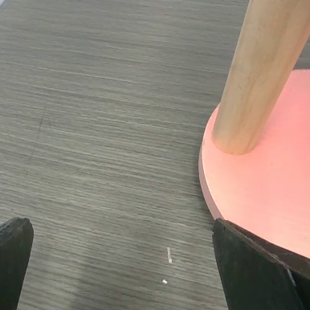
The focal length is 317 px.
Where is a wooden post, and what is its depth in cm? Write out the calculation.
Pixel: (265, 67)
Opposite edges: (234, 53), (287, 78)
Apparent size = √((287 - 234)² + (78 - 53)²) = 59 px
Real size ≈ 2.9 cm
Depth = focal length · real size / apparent size = 317 · 2.9 / 59 = 15.6 cm
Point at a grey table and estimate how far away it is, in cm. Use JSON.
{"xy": [72, 115], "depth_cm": 27.5}
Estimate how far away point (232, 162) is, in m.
0.208
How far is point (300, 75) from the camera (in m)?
0.246
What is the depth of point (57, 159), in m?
0.252
